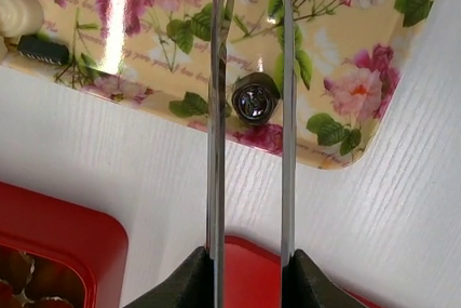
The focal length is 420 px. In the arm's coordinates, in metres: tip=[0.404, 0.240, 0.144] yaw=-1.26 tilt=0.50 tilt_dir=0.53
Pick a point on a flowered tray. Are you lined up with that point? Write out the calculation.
Flowered tray: pixel (130, 8)
Spot straight below the gripper: (276, 157)
Gap right in the image ≈ -0.083 m
Gap up in the image ≈ 0.084 m
Image right, in the arm's axes = (cos(yaw), sin(yaw)) = (cos(-1.26), sin(-1.26)) = (0.306, -0.952)
Image up, in the arm's axes = (-sin(yaw), cos(yaw)) = (0.952, 0.306)
Move = gap right × image right + gap up × image up = -0.083 × (0.306, -0.952) + 0.084 × (0.952, 0.306) = (0.055, 0.105) m
Target = tip + move = (0.404, 0.240) + (0.055, 0.105) = (0.459, 0.345) m
Length of the move = √(0.055² + 0.105²) = 0.119 m
Lined up (within 0.02 m)? 0.119 ≥ 0.02, so no
